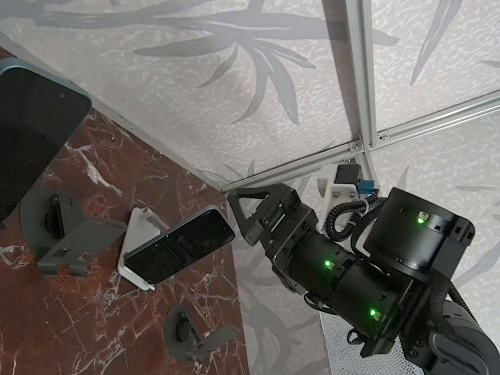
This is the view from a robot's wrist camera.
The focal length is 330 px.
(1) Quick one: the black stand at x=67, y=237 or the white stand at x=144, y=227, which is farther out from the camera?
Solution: The farther one is the white stand.
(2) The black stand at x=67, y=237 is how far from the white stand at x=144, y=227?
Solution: It comes to 18 centimeters.
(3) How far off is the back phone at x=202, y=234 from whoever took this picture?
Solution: The camera is 44 centimeters from the back phone at x=202, y=234.
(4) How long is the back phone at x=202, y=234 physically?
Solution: Looks like 14 centimeters.
